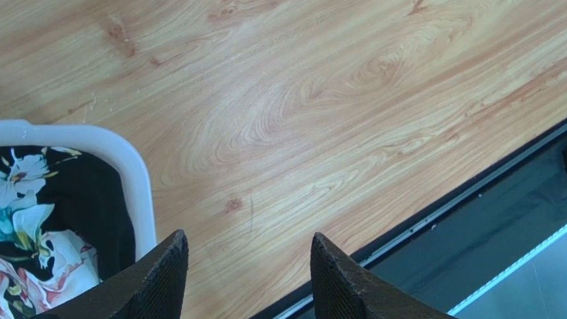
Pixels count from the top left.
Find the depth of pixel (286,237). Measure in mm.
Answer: Pixel (286,237) has a depth from the camera of 417 millimeters.
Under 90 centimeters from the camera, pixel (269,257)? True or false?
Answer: True
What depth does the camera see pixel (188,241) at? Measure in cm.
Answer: The estimated depth of pixel (188,241) from the camera is 37.5 centimeters.
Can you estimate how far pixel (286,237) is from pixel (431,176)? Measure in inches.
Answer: The segment joining pixel (431,176) and pixel (286,237) has a length of 7.1 inches.
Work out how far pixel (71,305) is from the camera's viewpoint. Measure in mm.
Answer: From the viewpoint of this photo, pixel (71,305) is 79 millimeters away.
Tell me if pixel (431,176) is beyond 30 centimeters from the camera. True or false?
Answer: True
